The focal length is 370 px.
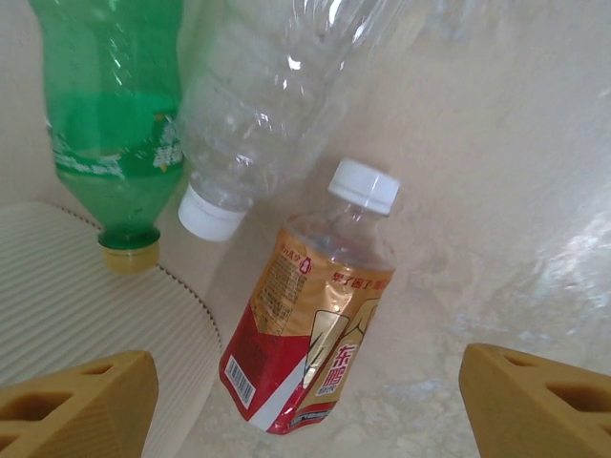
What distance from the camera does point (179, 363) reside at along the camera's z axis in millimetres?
222

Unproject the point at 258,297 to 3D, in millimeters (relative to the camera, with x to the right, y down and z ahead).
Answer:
(-20, 33, 175)

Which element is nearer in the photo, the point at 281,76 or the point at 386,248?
the point at 281,76

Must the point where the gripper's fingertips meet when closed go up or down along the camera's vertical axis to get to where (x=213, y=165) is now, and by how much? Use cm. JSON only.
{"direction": "up", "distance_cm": 6.1}

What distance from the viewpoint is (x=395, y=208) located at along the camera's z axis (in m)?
0.19

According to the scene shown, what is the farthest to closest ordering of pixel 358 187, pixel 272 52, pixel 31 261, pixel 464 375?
pixel 31 261 > pixel 358 187 > pixel 272 52 > pixel 464 375

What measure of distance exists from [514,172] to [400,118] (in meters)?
0.06

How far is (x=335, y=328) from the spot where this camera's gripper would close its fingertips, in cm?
7.0

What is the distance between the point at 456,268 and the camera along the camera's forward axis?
0.19 metres

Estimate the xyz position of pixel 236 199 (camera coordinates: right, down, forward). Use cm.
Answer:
(-3.0, -1.2, 17.0)

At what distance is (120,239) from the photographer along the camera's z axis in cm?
19.9

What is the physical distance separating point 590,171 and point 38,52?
0.995 feet

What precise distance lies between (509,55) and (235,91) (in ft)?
0.38

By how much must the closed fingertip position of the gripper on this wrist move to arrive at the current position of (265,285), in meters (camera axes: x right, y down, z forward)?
(-0.017, -0.007, 0.078)

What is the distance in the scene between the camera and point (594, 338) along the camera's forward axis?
18.5 cm

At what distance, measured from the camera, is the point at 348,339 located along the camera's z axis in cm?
16.9

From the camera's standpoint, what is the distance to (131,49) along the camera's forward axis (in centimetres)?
16.0

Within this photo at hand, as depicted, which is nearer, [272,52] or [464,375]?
[464,375]

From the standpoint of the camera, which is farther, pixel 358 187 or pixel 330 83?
pixel 358 187

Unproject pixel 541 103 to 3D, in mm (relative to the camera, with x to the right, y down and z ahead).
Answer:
(102, -52, 156)

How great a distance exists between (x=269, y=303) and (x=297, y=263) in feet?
0.08

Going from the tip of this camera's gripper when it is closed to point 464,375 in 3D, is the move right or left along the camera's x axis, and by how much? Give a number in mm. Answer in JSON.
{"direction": "right", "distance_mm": 40}

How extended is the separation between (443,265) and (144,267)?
0.16 m

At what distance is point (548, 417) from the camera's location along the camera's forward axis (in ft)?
0.20

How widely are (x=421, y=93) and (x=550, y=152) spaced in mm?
62

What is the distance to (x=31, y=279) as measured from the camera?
19.0 cm

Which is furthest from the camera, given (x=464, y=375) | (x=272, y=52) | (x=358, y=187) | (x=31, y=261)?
(x=31, y=261)
